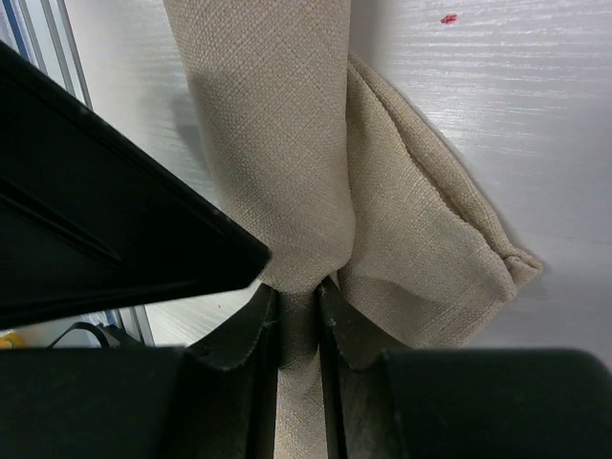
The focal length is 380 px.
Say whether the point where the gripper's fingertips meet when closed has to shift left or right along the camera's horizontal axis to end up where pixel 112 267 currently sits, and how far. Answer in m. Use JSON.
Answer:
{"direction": "left", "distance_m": 0.041}

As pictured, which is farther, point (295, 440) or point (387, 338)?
point (295, 440)

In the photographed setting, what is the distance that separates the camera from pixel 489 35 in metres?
0.090

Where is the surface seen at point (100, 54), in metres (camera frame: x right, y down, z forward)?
(-0.108, -0.093, 0.197)

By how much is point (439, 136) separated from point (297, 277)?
0.061 metres

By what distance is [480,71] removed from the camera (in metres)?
0.094

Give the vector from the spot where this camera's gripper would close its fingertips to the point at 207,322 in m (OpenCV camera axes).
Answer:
(-0.058, 0.036, 0.082)

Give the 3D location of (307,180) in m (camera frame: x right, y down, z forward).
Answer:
(0.001, -0.015, 0.114)

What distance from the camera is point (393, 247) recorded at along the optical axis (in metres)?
0.122

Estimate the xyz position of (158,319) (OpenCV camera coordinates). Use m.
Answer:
(-0.109, 0.067, 0.277)

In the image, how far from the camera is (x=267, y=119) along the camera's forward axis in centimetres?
10.8

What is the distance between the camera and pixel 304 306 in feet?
0.414

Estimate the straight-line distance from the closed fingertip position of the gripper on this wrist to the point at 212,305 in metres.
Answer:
0.091

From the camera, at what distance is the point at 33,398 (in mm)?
31

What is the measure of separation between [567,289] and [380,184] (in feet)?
0.194

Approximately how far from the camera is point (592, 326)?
100 mm

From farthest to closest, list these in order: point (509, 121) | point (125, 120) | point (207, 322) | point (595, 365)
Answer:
point (207, 322)
point (125, 120)
point (509, 121)
point (595, 365)

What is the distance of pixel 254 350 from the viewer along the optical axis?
0.082m

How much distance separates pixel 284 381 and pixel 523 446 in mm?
109

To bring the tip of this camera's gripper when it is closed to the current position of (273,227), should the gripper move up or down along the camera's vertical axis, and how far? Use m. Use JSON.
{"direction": "up", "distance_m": 0.022}

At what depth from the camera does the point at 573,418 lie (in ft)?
0.099

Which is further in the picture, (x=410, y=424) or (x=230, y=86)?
(x=230, y=86)

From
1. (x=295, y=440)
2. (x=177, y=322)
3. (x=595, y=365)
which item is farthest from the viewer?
(x=177, y=322)

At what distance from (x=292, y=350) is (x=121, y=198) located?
0.249 feet

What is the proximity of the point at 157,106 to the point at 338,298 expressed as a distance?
0.134 meters

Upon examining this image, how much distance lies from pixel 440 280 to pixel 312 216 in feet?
0.147

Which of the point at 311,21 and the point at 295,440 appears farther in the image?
the point at 295,440
